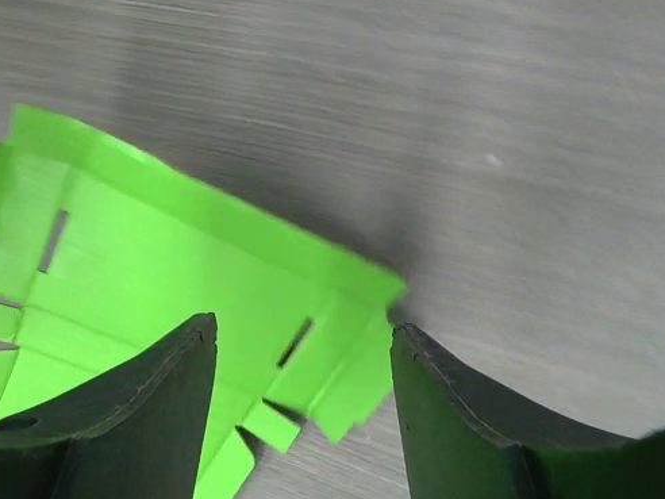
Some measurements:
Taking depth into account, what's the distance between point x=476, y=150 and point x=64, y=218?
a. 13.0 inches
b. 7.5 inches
b. 7.5 inches
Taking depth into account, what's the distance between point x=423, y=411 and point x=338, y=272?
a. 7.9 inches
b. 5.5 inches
b. 5.5 inches
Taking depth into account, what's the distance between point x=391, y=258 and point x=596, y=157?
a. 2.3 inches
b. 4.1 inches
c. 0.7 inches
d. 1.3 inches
b. 4.1 inches
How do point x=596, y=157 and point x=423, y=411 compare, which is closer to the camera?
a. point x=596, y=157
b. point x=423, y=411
b. point x=423, y=411
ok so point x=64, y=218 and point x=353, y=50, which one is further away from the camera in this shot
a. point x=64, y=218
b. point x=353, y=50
b. point x=353, y=50
